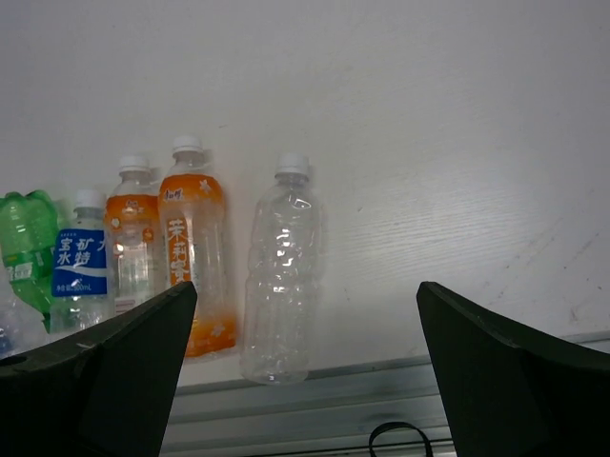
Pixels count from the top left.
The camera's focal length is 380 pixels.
Q1. Which way would you flick the white cap at pixel [293, 162], right or left from the camera's view, to shrink its gap to the green bottle at pixel [29, 218]?
A1. left

Q2. Asked to hand over the right-hand one of the two as seen in the picture, which would you give, the green bottle at pixel [29, 218] or the white cap at pixel [293, 162]?
A2. the white cap

